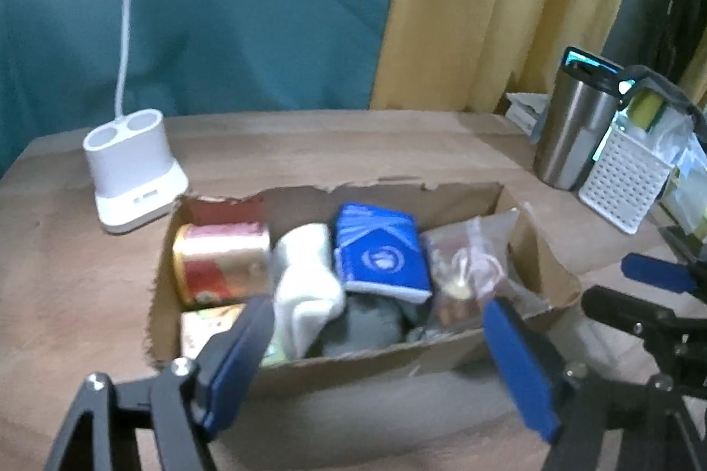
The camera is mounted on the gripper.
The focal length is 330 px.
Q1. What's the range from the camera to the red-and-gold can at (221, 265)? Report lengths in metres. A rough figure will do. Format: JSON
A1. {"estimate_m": 0.18}

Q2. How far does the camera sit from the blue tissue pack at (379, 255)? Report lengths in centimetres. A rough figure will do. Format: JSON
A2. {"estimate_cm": 20}

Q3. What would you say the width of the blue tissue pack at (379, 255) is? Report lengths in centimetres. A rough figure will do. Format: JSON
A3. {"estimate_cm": 6}

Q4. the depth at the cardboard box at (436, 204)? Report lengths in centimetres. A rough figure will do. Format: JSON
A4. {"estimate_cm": 26}

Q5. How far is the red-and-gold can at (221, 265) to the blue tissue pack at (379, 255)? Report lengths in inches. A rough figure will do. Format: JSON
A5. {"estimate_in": 4}

